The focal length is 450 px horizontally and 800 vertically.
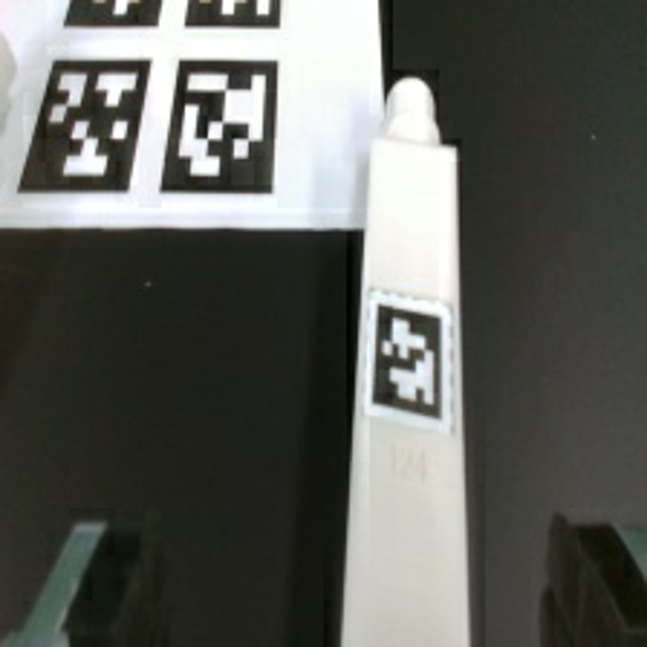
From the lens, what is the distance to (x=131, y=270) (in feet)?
0.604

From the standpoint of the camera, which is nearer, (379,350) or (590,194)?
(379,350)

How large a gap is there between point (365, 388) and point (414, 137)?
2.59 inches

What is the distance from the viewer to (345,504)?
0.501 ft

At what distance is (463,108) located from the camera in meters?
0.215

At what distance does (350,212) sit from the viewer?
194mm

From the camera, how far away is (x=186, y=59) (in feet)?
0.737

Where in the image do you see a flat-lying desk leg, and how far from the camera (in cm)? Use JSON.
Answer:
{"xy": [405, 376], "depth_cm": 13.5}

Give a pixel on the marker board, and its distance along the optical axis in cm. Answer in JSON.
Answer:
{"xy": [160, 116], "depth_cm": 21.1}

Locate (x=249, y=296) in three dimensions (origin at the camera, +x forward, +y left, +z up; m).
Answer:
(0.180, 0.031, 0.005)

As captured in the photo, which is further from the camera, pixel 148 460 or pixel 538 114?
pixel 538 114

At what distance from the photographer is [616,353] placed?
0.564ft

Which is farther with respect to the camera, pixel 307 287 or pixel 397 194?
pixel 307 287

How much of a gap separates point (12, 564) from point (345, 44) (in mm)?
184

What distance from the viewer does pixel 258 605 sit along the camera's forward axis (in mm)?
142

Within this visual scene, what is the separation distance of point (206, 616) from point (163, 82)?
0.145 m

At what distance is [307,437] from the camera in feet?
0.527

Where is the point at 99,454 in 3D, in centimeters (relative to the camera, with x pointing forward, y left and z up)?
(15.9, 7.9, -2.7)

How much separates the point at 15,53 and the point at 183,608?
0.611ft
